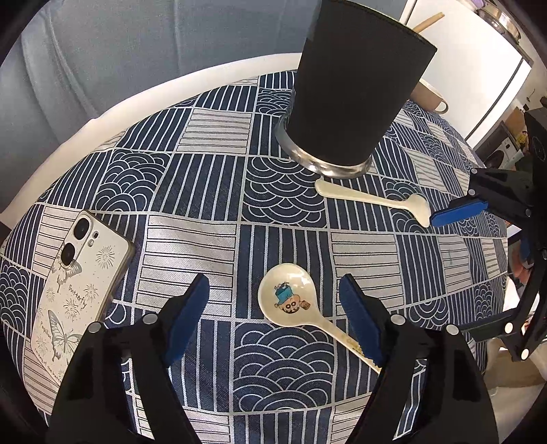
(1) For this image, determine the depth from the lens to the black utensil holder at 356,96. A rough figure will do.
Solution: Approx. 13 cm.
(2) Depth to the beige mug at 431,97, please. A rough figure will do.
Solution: Approx. 33 cm.
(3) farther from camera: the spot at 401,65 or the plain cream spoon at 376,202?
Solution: The plain cream spoon at 376,202.
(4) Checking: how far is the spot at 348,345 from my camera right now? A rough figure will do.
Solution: Approx. 12 cm.
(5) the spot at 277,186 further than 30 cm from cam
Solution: No.
